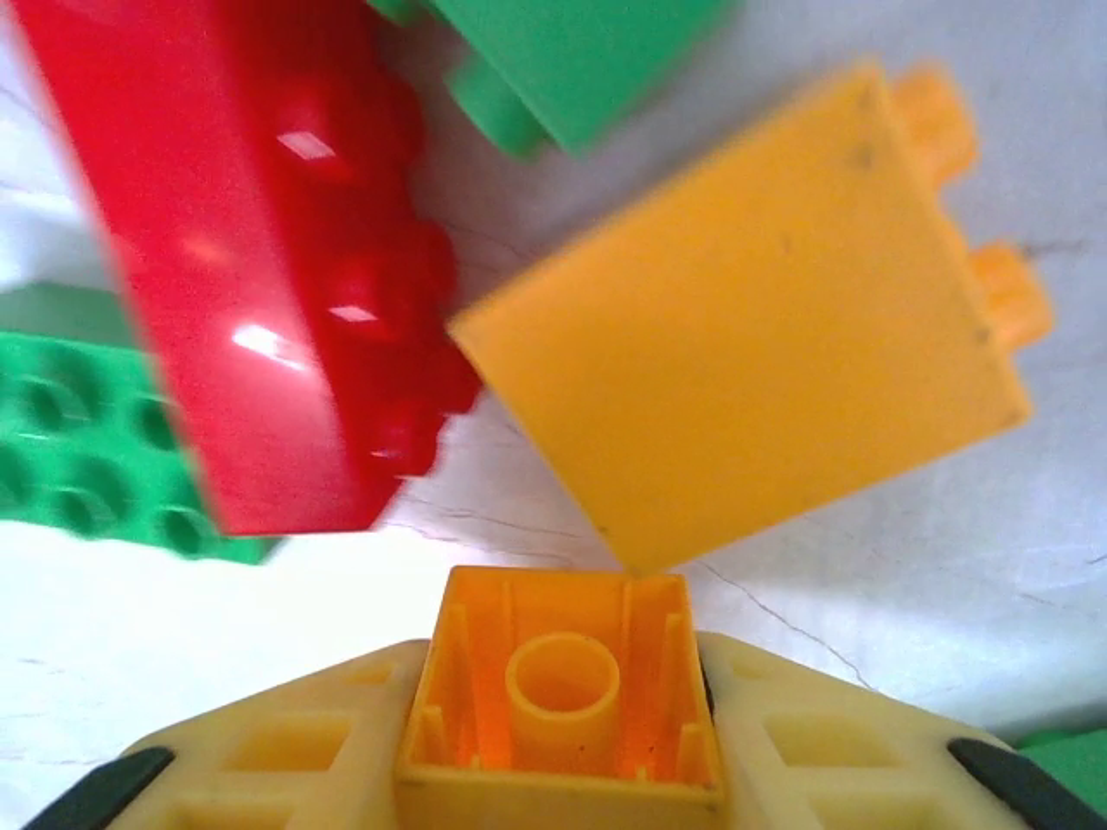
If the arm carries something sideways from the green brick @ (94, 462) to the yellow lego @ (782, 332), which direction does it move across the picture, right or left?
right
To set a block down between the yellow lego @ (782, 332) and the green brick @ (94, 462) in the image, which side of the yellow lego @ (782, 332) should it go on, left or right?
left
